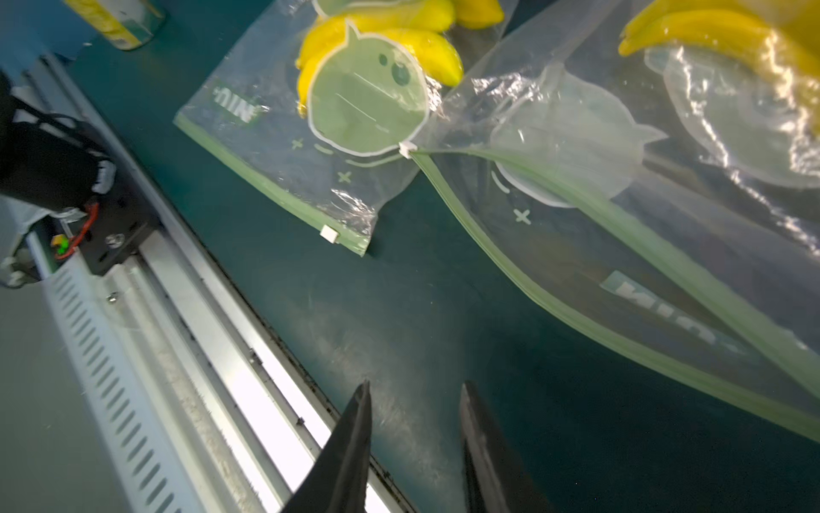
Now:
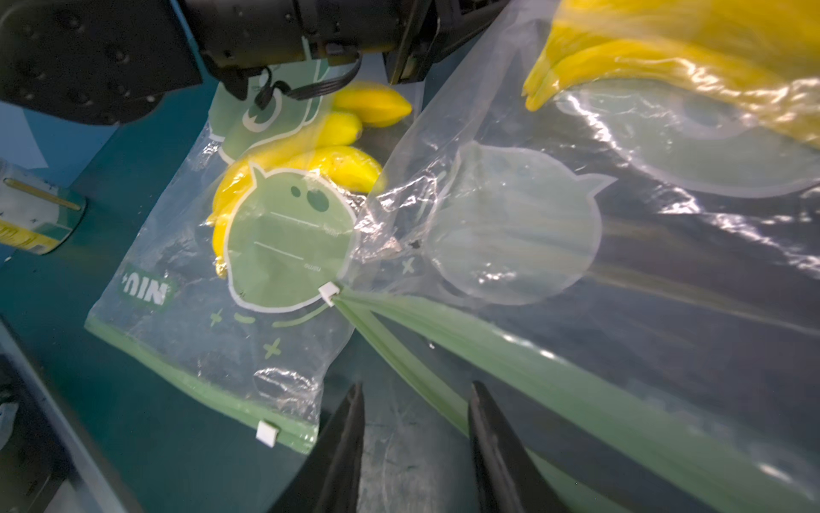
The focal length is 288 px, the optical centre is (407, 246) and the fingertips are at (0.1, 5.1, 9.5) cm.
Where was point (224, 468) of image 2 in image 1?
[288, 251]
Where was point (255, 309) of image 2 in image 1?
[333, 145]
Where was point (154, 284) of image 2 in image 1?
[243, 103]
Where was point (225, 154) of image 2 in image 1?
[318, 6]
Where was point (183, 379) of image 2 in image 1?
[263, 182]
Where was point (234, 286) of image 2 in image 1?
[314, 124]
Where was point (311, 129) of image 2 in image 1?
[410, 7]
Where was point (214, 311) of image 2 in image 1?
[295, 139]
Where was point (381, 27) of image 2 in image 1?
out of view
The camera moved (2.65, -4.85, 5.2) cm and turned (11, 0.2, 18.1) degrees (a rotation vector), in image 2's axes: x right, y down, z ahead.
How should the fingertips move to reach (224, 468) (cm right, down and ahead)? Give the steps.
In image 1: (288, 251)
Lens distortion: small, but non-square pixels can throw off triangulation
Estimated depth ≈ 18.2 cm
Right of the camera ≈ -11.6 cm
Down from the camera ≈ 13.2 cm
From the fingertips = (right, down, depth) - fingertips = (-11.6, 13.2, 18.2) - (0.1, 5.1, 9.5) = (-11.7, 8.1, 8.7) cm
Would closing now pinch that exact spot? no
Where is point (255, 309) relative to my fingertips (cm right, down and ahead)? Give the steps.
In image 1: (333, 145)
Lens distortion: small, but non-square pixels can throw off triangulation
Estimated depth ≈ 19.7 cm
Right of the camera ≈ -10.5 cm
Down from the camera ≈ 4.0 cm
From the fingertips = (right, down, depth) - fingertips = (-10.5, 4.0, 19.7) - (0.1, 5.1, 9.5) = (-10.6, -1.1, 10.2) cm
Would closing now pinch that exact spot? no
